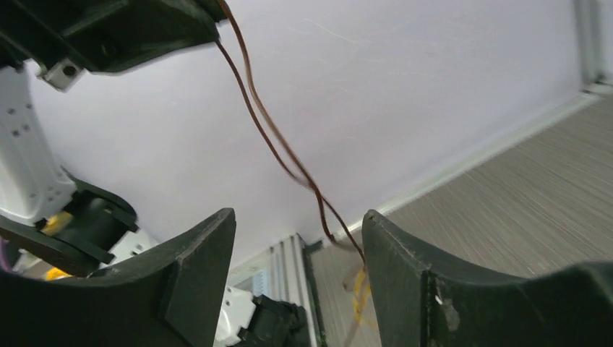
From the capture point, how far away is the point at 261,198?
71.6 cm

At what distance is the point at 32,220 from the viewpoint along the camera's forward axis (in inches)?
13.18

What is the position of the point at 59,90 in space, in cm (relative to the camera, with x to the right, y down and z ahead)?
(-12.2, -4.4, 15.5)

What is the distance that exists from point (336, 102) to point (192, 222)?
1.388 feet

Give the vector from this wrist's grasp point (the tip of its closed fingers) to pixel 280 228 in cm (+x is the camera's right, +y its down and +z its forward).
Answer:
(-5.2, 10.7, 61.4)

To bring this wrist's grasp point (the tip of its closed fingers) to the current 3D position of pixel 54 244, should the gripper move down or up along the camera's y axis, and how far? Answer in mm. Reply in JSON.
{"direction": "down", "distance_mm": 55}

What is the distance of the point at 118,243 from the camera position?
37.6 cm

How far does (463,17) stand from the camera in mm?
579

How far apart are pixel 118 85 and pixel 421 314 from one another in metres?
0.64

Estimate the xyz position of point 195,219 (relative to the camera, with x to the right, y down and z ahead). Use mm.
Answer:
(-248, 97, 722)

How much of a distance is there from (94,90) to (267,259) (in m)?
0.50

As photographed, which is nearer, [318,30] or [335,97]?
[318,30]

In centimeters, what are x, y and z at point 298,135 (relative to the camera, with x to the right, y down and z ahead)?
(-0.9, -8.7, 65.4)

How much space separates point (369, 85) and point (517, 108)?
349mm

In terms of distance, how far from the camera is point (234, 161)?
664 millimetres

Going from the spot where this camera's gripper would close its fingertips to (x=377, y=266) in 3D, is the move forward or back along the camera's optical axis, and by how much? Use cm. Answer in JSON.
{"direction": "back", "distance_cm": 3.1}

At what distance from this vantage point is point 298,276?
660mm

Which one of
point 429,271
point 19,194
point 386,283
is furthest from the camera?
point 19,194

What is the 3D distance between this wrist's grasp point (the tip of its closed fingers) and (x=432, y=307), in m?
0.09

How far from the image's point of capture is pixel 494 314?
0.05 m

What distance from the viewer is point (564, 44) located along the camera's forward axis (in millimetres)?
626

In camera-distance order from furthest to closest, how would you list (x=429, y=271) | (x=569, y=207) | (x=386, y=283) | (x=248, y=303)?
1. (x=569, y=207)
2. (x=248, y=303)
3. (x=386, y=283)
4. (x=429, y=271)

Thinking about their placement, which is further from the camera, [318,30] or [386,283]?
[318,30]

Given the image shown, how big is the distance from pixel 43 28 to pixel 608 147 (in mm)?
708

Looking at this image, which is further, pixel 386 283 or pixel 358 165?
pixel 358 165

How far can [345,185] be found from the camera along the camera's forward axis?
726 mm

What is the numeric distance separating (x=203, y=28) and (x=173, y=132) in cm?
54.7
